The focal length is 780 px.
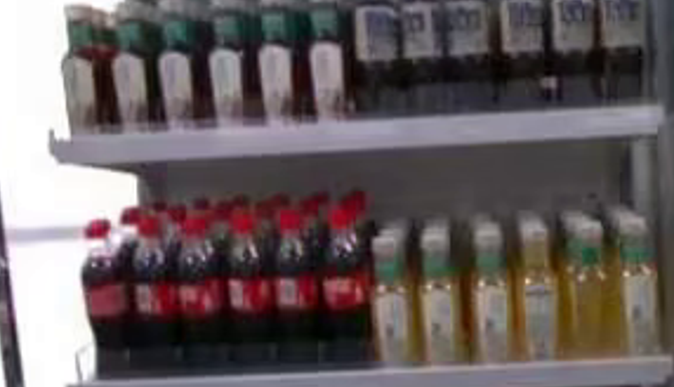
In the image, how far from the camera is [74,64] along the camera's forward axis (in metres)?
1.219

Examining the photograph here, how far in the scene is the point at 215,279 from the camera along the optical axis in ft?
3.847

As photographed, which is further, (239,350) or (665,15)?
(239,350)

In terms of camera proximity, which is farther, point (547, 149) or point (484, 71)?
point (547, 149)

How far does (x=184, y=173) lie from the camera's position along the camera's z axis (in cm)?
155.1

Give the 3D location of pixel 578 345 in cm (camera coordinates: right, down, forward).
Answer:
(35.3, 22.1, 108.6)

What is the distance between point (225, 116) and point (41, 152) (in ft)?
2.997

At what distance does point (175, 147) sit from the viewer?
117.8 cm

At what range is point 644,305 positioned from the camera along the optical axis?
1057 millimetres

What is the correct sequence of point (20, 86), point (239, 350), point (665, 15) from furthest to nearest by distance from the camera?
point (20, 86)
point (239, 350)
point (665, 15)

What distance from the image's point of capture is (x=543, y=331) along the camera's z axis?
1083mm

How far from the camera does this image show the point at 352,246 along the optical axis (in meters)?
1.144

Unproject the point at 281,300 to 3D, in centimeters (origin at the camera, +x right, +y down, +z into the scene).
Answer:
(-7.7, 15.8, 115.4)

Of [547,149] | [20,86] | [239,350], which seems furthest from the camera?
[20,86]

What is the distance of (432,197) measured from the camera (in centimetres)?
146.5

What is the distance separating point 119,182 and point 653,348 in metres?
1.280

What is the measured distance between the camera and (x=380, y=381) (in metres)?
1.102

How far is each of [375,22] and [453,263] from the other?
363mm

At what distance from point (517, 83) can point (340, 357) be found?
0.477 meters

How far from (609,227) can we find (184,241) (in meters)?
0.634

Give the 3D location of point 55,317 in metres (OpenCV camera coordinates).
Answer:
(-0.660, 0.302, 1.968)

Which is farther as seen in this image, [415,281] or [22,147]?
[22,147]

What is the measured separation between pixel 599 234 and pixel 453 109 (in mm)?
281
